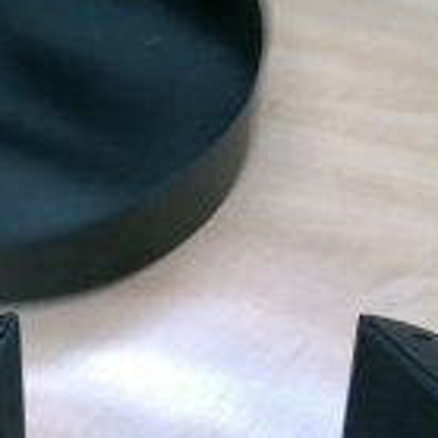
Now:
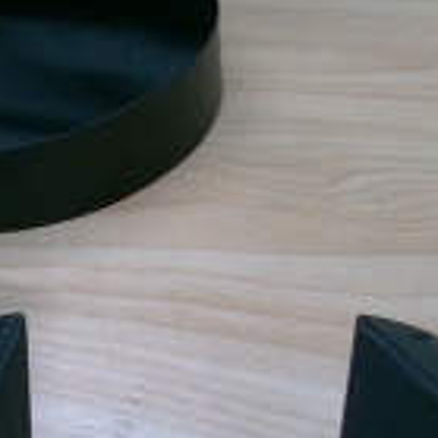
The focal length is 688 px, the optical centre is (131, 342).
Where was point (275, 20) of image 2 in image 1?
[317, 7]
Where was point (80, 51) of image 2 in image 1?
[77, 27]
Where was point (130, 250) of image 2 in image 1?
[137, 360]
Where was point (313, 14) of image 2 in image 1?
[363, 4]
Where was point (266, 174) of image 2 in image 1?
[299, 261]
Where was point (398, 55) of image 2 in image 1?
out of view
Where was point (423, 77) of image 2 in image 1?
out of view
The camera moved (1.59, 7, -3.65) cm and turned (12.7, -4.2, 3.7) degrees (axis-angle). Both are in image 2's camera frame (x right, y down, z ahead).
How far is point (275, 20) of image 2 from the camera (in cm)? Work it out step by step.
Match in image 1: (317, 7)
Lens distortion: small
With the camera's turn undone = (317, 7) rotated by (-12.7, 4.2, -3.7) degrees = (339, 163)
Parallax in y = 163 - 20 = 143 px
Pixels from centre = 163 - 342 = -179 px
Depth = (focal length · move down - pixels from centre · move ahead) / parallax = (688 · 7 - (-179) · (-3.65)) / 143 = (4816 - 653.35) / 143 = 4162.65 / 143 = 29.1 cm
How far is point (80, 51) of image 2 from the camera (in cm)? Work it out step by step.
Match in image 1: (77, 27)
Lens distortion: small
With the camera's turn undone = (77, 27) rotated by (-12.7, 4.2, -3.7) degrees = (116, 200)
Parallax in y = 200 - 51 = 149 px
Pixels from centre = 200 - 342 = -142 px
Depth = (focal length · move down - pixels from centre · move ahead) / parallax = (688 · 7 - (-142) · (-3.65)) / 149 = (4816 - 518.3) / 149 = 4297.7 / 149 = 28.8 cm
